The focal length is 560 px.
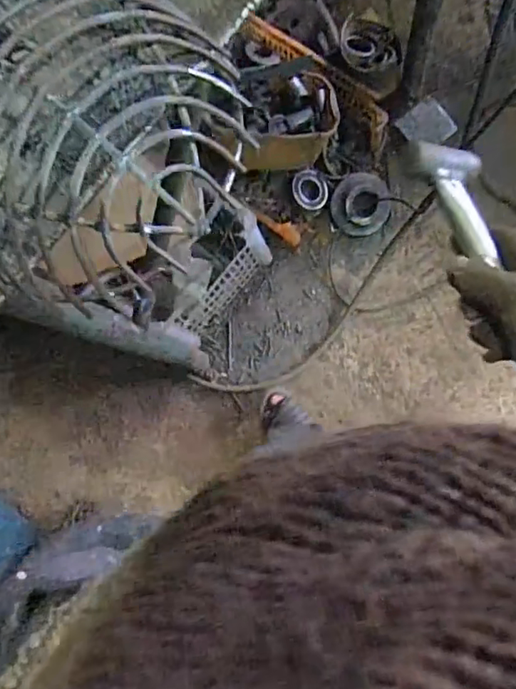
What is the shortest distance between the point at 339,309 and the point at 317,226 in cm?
20.2

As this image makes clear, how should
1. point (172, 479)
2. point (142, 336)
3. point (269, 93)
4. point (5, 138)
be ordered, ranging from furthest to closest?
1. point (172, 479)
2. point (269, 93)
3. point (142, 336)
4. point (5, 138)

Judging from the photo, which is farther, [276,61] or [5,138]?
[276,61]

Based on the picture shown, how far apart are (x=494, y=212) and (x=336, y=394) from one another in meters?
0.548

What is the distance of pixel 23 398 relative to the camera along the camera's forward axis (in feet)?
4.787

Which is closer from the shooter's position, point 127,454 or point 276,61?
point 276,61

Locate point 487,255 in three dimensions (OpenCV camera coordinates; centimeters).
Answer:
(17.5, -6.8, 42.2)

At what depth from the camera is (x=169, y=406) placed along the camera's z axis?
1.358m

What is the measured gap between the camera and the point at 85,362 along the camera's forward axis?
4.584 ft

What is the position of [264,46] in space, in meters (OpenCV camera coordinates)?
(0.015, -0.662, 1.244)

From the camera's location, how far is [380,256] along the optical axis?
130.0 cm

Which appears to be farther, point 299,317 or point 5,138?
point 299,317

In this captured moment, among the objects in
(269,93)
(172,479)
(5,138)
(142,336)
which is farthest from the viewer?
(172,479)

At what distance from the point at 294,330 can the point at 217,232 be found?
0.314 meters

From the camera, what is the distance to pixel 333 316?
1.323m

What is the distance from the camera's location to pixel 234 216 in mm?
1156

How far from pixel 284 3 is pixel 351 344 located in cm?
84.4

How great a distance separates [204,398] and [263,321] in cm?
23.3

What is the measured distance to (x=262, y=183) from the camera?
49.93 inches

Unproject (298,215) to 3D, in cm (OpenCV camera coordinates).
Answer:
(9.3, -29.9, 129.1)

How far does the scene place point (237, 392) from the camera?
1.334 meters

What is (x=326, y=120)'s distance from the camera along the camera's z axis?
1.160m

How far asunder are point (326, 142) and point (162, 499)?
36.12 inches
